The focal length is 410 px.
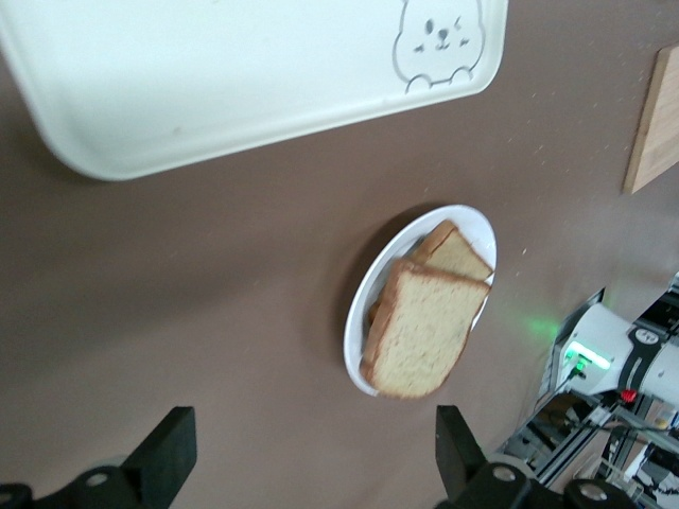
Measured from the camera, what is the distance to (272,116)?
286 millimetres

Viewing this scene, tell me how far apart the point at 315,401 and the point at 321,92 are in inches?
11.67

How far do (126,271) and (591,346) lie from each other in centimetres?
83.3

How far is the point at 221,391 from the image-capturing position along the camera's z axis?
0.345m

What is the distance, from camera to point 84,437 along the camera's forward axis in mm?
287

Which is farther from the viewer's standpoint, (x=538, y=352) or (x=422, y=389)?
(x=538, y=352)

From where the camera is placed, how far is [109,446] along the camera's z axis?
30.1 cm

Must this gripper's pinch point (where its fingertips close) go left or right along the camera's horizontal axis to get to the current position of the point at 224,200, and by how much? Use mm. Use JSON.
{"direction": "left", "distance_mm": 73}

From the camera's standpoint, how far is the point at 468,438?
12.3 centimetres

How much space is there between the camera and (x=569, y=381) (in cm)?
85.3

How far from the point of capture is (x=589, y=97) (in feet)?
1.778

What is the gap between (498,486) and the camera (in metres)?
0.099

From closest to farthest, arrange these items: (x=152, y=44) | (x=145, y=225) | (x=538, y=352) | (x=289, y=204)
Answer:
1. (x=152, y=44)
2. (x=145, y=225)
3. (x=289, y=204)
4. (x=538, y=352)

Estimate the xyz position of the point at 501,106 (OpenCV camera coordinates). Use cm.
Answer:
(17.0, -16.4, 43.8)

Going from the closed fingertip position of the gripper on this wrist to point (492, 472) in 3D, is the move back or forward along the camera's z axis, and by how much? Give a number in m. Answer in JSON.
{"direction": "back", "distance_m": 0.060}

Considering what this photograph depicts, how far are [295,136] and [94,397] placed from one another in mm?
231

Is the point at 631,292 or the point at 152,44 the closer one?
the point at 152,44

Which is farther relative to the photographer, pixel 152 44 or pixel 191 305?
pixel 191 305

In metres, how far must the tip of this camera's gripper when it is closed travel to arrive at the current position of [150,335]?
0.178

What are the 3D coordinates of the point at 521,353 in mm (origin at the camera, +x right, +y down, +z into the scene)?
(315, 167, 722)

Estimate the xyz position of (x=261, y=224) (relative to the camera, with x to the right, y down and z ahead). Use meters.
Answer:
(-0.062, -0.027, 0.313)

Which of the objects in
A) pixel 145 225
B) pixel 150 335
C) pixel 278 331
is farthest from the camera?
pixel 278 331

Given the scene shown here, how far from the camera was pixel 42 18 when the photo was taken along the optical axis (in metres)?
0.198

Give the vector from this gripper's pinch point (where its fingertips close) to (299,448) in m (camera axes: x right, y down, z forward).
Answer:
(-0.036, 0.139, 0.271)

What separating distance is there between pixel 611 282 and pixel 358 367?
73.8cm

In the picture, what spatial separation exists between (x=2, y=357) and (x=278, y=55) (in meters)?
0.251

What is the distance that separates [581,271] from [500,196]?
14.72 inches
